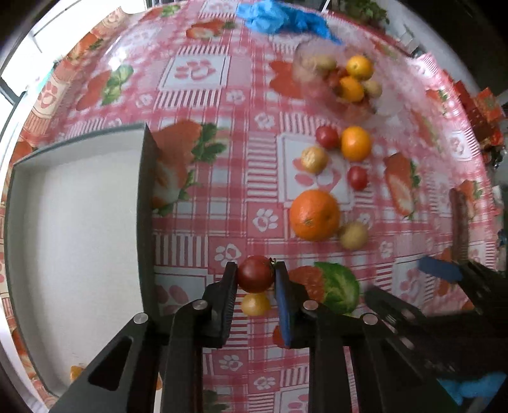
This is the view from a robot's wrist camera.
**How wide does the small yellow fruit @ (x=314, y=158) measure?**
About 24 millimeters

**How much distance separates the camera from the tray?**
About 127 millimeters

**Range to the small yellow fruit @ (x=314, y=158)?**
About 155 millimeters

